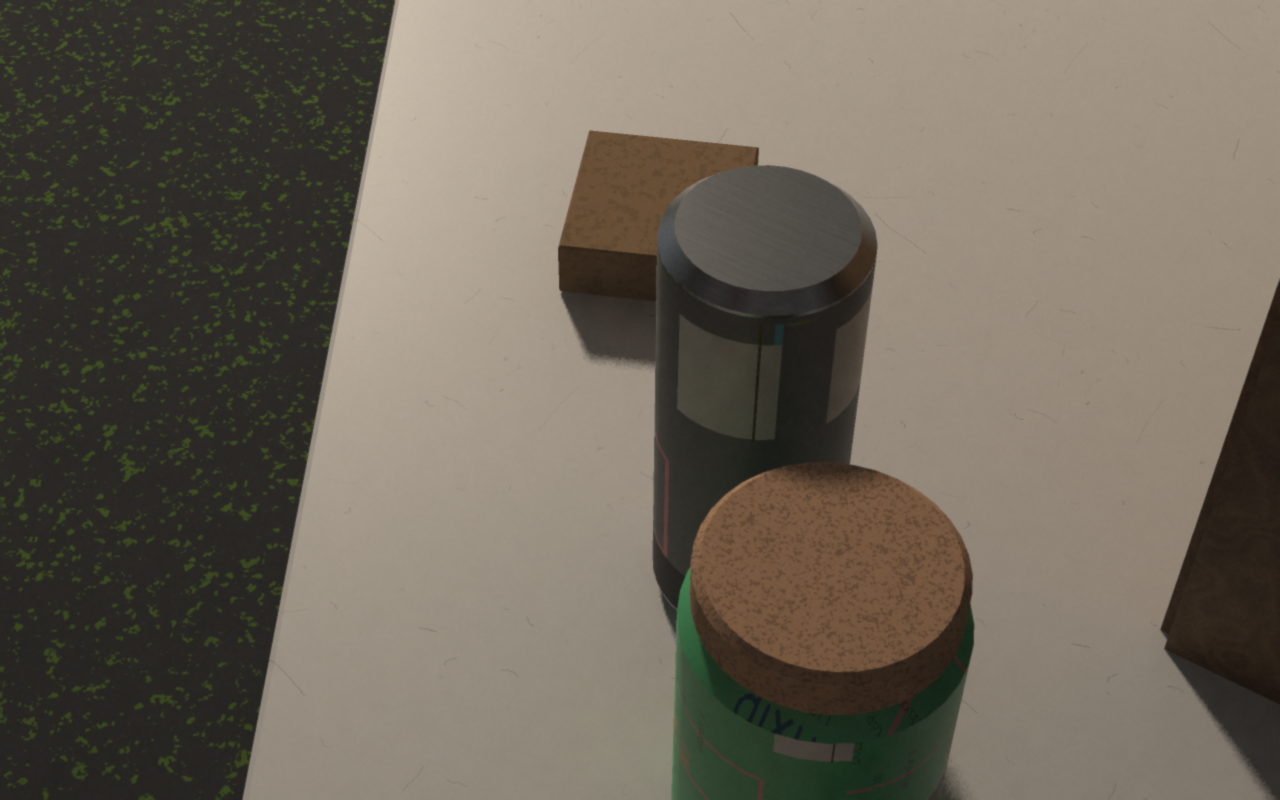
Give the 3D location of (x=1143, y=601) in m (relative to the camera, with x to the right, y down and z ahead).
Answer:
(0.144, 0.058, 0.554)

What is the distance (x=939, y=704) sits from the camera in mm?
420

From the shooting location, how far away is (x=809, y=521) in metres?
0.429

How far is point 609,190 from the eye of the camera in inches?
25.34

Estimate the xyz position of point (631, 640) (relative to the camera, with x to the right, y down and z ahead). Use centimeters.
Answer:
(-0.2, 6.8, 54.4)

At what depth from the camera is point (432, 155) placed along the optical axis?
2.255 ft

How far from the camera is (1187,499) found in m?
0.580

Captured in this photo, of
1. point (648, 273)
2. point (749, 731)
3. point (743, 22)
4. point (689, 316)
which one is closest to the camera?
point (749, 731)

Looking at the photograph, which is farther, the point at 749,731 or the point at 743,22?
the point at 743,22

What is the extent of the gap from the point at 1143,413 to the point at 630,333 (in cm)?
16.4

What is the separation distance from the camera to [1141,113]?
0.705 meters

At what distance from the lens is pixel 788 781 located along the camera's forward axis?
427 mm

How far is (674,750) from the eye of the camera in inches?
18.46

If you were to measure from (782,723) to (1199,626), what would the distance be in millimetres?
168

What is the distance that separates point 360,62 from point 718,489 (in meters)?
1.473

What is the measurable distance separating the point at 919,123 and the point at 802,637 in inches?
13.23

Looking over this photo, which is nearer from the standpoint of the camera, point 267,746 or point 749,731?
point 749,731
